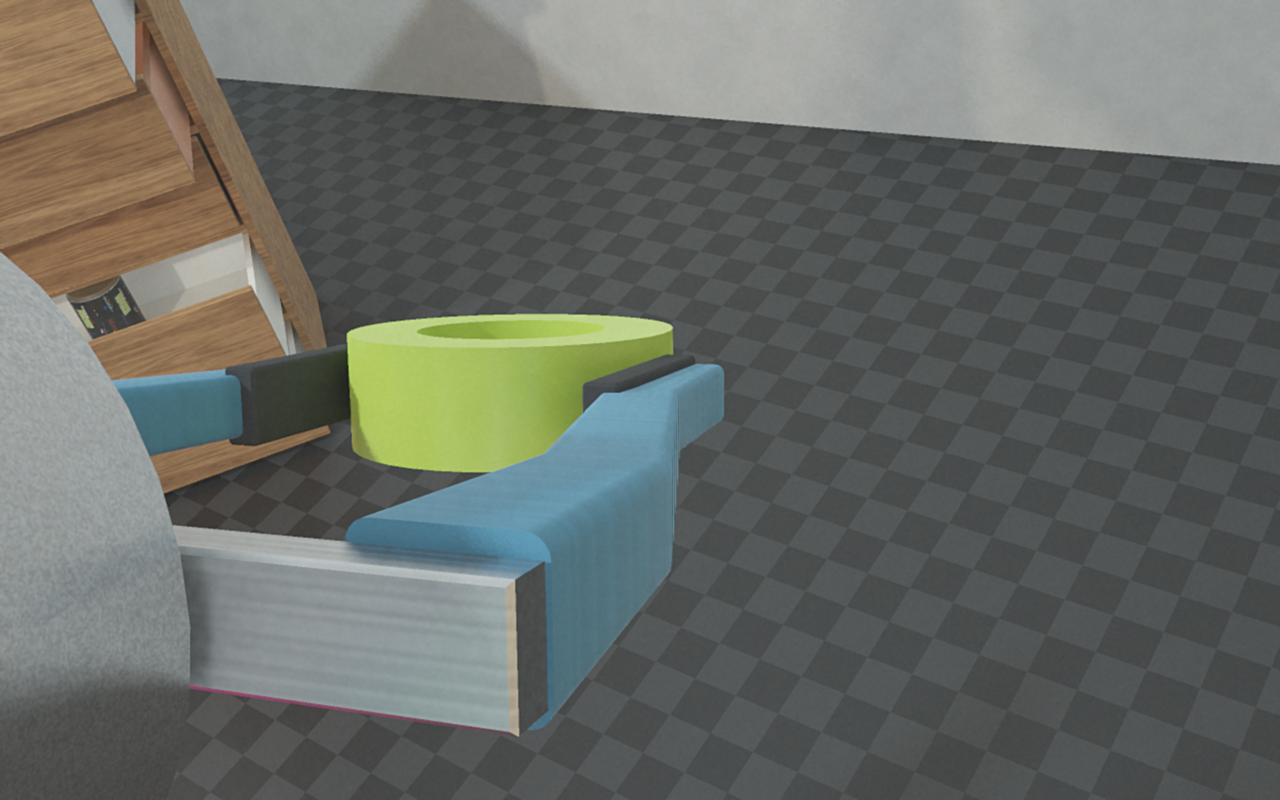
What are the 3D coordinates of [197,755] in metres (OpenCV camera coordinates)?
(-0.495, 0.398, 1.485)

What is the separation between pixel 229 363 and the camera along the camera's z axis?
5.505 feet

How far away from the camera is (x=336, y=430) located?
73.34 inches

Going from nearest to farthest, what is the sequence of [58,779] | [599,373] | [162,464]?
[58,779], [599,373], [162,464]

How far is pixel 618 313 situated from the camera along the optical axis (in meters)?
1.927

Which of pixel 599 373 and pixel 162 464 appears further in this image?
pixel 162 464

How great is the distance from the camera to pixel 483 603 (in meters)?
0.092

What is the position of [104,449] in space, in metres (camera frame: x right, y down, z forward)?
(-0.039, 0.004, 0.095)

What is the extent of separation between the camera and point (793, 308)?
1.852 meters

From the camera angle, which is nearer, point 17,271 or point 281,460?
point 17,271

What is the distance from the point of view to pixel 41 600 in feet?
0.285

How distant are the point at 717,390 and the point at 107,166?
141.8cm

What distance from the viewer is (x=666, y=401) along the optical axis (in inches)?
6.84

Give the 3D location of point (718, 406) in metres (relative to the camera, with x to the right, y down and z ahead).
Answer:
(0.012, 0.001, 0.210)

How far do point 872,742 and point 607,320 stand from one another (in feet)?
3.812

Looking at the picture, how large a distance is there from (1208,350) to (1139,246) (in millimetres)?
227

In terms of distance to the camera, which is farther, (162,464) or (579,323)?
(162,464)

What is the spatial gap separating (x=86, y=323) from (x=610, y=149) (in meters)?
0.916

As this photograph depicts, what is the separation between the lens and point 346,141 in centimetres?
250.1

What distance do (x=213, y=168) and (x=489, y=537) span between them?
1.703 meters

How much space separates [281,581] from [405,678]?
1.2 cm

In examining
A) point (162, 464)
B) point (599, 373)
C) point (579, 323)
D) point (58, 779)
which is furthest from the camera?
point (162, 464)

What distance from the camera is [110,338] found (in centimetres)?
160.9
